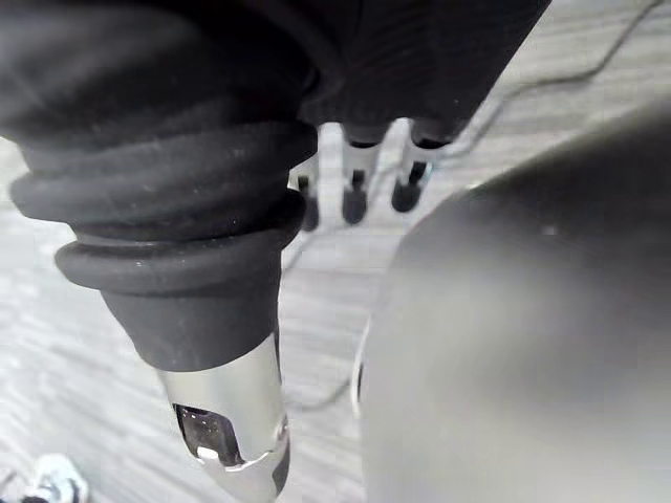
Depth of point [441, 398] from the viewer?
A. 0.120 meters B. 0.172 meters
B.
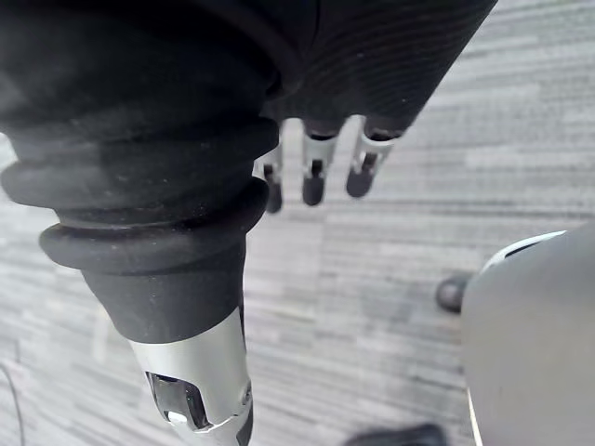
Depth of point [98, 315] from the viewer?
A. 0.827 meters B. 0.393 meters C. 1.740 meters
A.
